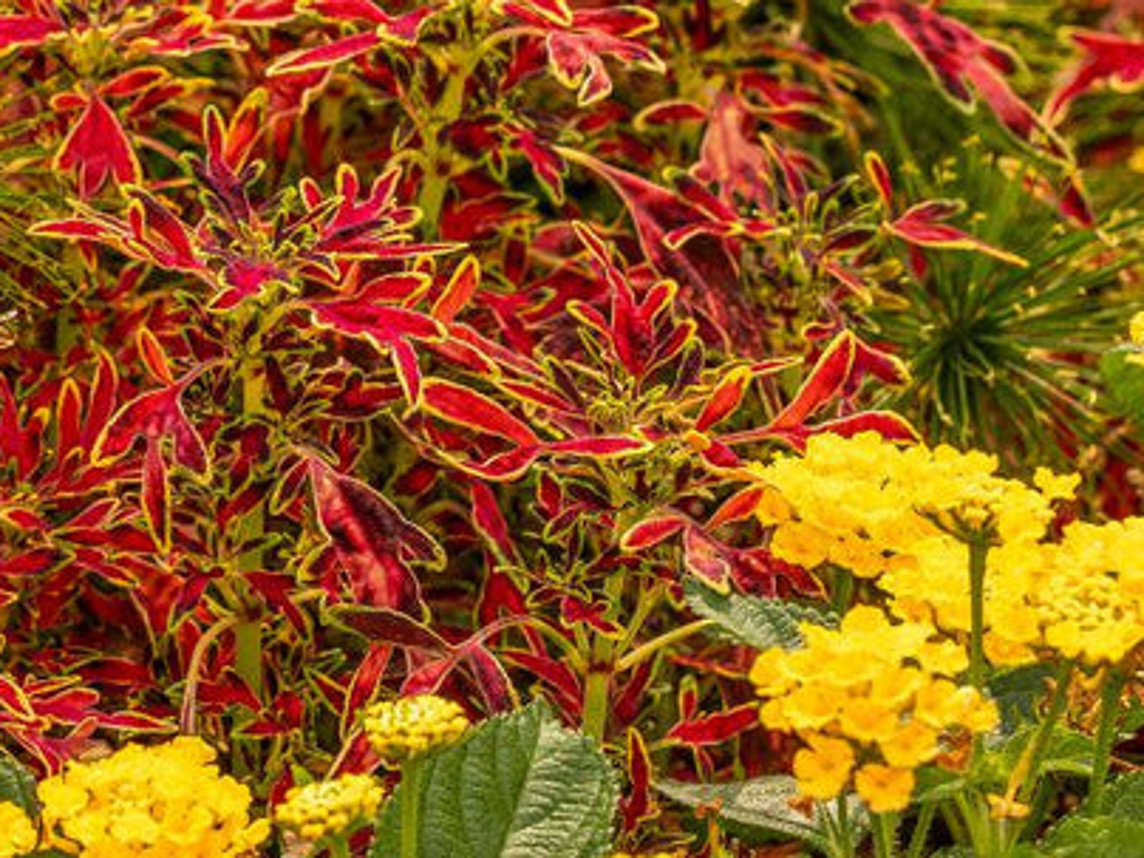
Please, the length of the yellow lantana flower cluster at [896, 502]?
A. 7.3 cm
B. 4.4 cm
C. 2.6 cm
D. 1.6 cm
B

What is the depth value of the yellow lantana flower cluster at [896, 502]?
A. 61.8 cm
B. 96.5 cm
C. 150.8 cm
A

